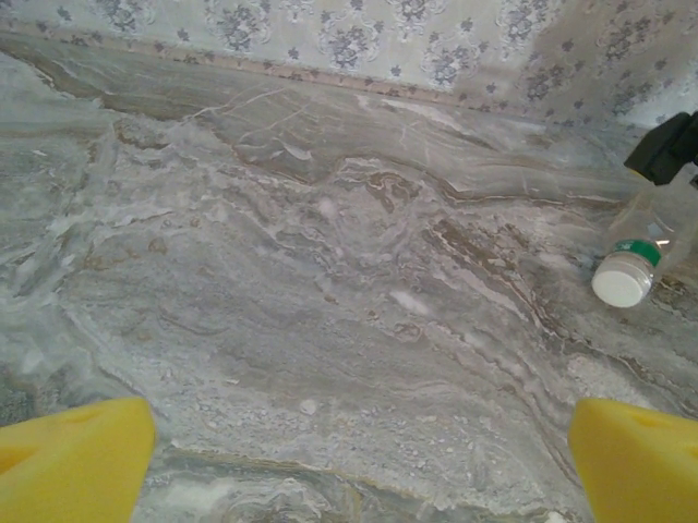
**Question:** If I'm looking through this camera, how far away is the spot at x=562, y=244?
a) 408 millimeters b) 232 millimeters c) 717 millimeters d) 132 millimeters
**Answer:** a

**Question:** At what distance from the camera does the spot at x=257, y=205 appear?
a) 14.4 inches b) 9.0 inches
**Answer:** a

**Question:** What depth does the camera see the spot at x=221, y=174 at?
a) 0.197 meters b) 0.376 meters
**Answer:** b

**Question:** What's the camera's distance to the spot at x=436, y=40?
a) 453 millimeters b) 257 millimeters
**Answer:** a

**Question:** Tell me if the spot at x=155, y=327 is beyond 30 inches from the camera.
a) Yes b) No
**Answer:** b

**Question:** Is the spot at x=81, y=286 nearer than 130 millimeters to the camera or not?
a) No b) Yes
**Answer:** a

